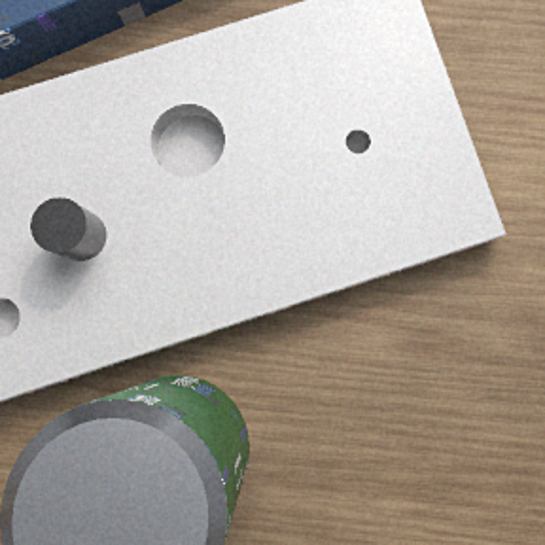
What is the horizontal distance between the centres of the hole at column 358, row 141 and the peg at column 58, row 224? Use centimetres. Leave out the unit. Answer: 11
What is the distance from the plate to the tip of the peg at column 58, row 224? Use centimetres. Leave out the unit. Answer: 3
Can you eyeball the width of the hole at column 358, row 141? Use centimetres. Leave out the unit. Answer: 1
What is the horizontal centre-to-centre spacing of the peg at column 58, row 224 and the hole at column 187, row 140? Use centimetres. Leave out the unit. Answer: 5
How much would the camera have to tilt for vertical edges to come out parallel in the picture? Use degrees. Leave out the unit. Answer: 86
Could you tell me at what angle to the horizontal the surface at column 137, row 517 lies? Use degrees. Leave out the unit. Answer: 0
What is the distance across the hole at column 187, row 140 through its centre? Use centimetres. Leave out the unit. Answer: 3
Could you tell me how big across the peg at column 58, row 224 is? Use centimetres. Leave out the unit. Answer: 2
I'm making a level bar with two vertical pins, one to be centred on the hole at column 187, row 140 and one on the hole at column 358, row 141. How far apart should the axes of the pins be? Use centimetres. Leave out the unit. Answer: 6
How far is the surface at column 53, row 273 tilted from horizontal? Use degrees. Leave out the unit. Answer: 0
